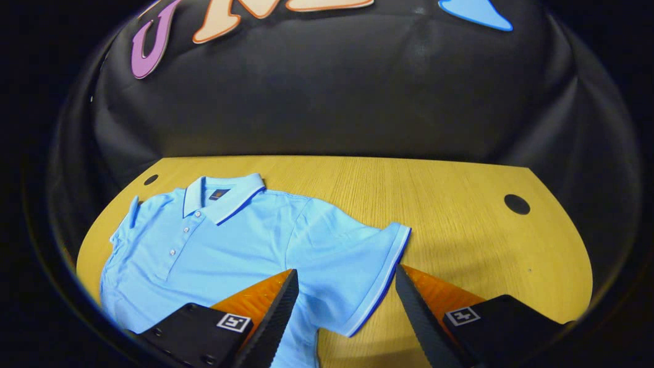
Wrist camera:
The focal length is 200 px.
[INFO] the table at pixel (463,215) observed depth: 0.23 m.
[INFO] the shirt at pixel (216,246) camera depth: 0.22 m.
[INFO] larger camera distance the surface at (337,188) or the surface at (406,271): The surface at (337,188).
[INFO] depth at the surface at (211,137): 0.41 m.
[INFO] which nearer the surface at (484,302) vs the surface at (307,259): The surface at (484,302).
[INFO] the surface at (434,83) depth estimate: 0.25 m.
